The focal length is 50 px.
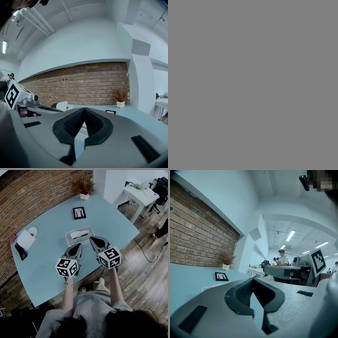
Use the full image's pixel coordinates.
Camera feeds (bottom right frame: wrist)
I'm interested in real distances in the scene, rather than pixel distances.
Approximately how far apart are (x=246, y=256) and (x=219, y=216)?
0.842 m

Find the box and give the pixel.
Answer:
[208, 287]

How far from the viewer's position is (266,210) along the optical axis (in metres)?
1.023

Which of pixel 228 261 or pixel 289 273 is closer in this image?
pixel 289 273

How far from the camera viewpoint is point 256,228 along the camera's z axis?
2.989ft

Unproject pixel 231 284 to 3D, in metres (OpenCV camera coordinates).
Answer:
(-0.037, 0.052, 0.070)

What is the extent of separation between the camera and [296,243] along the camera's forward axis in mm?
3528

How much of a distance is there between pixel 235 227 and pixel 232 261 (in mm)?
531

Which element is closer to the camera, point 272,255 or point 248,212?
point 248,212

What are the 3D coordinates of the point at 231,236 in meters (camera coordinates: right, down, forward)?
(-0.391, -0.310, 0.777)

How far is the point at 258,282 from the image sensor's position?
85 millimetres

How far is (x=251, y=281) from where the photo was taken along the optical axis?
95 millimetres

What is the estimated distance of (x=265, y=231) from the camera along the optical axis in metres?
2.614

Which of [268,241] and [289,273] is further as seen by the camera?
[268,241]

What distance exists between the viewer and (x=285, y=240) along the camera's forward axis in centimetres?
362.6

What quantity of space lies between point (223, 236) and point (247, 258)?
2.074ft

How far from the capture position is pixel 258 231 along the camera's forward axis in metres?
0.996

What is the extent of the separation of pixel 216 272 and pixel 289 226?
3.421 m
